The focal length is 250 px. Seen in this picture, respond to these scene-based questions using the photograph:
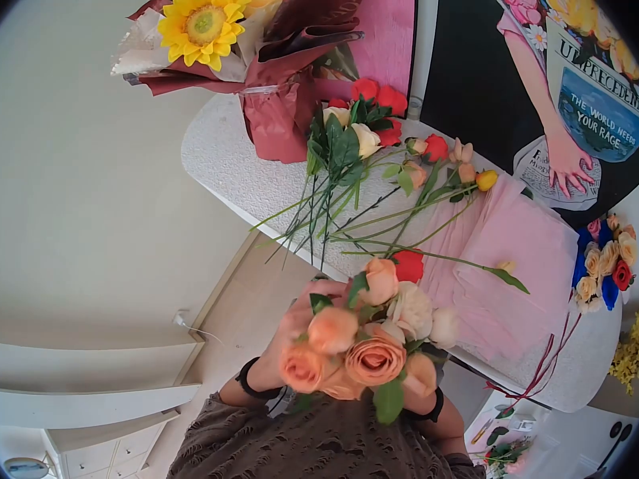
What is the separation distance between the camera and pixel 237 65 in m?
0.227

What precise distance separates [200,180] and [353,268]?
0.394 m

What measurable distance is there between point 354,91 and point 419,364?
0.447 meters

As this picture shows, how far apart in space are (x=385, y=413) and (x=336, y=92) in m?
0.551

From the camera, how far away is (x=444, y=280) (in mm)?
359

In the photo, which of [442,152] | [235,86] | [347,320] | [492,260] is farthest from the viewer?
[442,152]

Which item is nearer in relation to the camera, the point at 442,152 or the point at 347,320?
the point at 347,320

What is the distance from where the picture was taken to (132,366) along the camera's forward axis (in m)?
0.912

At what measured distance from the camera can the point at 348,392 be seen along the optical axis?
0.532ft

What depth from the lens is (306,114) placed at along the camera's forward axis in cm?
37.9

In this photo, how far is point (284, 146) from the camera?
0.422 meters

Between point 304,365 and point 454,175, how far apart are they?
42.0 centimetres

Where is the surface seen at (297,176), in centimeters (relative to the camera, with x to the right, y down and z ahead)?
(-4.3, -12.2, 46.4)

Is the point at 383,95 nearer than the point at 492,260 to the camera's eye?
No

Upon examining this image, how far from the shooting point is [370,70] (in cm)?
38.7

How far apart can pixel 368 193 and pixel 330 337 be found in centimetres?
34.4

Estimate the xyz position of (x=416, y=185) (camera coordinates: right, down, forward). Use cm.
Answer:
(16.3, -9.0, 38.3)

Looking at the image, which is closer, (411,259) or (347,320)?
(347,320)

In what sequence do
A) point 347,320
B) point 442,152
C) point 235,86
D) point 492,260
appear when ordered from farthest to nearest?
point 442,152 → point 492,260 → point 235,86 → point 347,320

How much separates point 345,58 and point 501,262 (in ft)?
1.498

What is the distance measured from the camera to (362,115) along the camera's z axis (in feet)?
1.318

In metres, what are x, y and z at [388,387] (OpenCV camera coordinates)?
(0.054, 0.112, 0.158)

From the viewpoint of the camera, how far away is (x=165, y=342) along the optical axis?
42.15 inches
